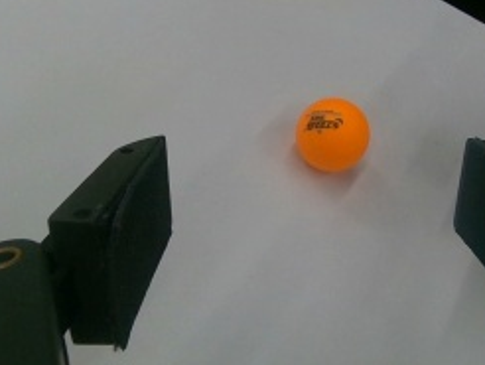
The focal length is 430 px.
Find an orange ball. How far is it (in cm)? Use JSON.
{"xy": [332, 127], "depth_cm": 21.7}
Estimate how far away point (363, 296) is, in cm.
20.7
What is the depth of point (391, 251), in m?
0.23
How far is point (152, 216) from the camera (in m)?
0.09
